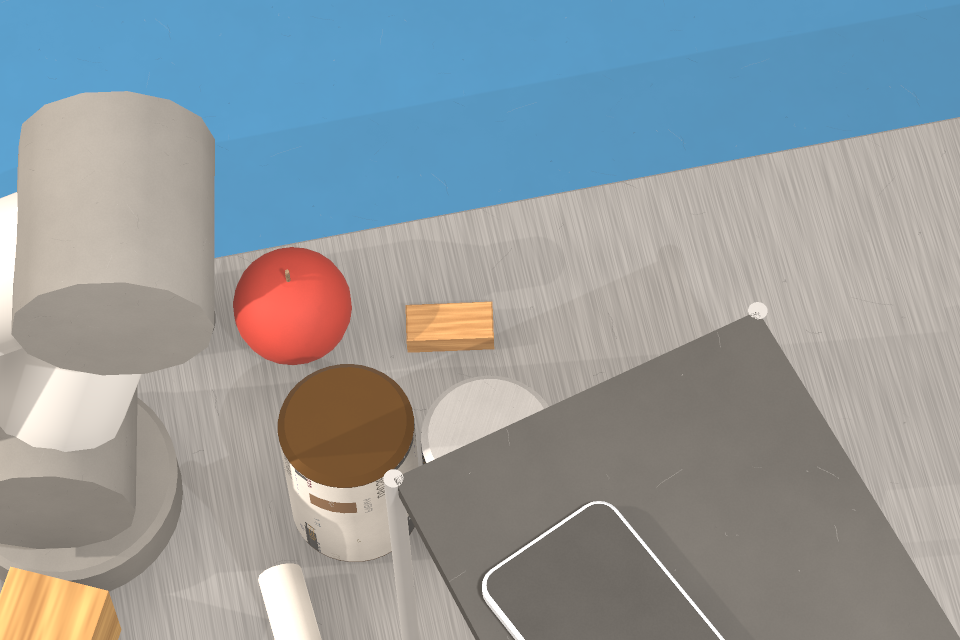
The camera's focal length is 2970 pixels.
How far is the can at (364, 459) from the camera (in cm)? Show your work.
Physical span ≈ 7.2 cm
Edges: (285, 474), (416, 451)
Span in the image = √((416 − 285)² + (474 − 451)²) = 133 px
Distance = focal length × physical span / span in the image = 2970 × 7.2 / 133 = 160.8 cm
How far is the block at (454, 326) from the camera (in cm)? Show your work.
Physical span ≈ 5.1 cm
Edges: (406, 328), (492, 325)
Span in the image = √((492 − 406)² + (328 − 325)²) = 86 px
Distance = focal length × physical span / span in the image = 2970 × 5.1 / 86 = 176.1 cm
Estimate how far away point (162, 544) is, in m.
1.676
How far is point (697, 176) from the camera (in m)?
1.793
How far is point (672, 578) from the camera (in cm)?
133.3
